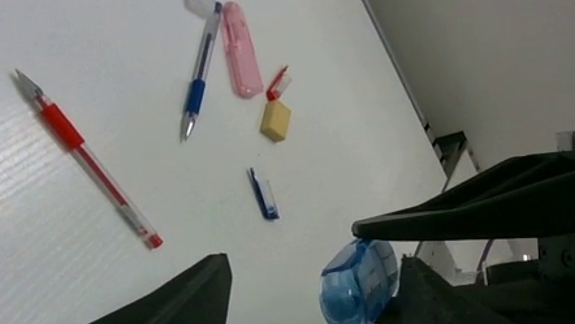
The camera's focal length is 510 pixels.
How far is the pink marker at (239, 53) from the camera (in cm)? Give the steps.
Physical span ≈ 8.5 cm
Edges: (227, 3), (250, 96)
Apparent span = √((250 − 227)² + (96 − 3)²) = 96 px
Depth = focal length × physical span ÷ apparent span = 510 × 8.5 ÷ 96 = 45.2 cm
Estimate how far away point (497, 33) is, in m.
0.718
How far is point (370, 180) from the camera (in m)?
0.595
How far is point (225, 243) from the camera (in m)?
0.407
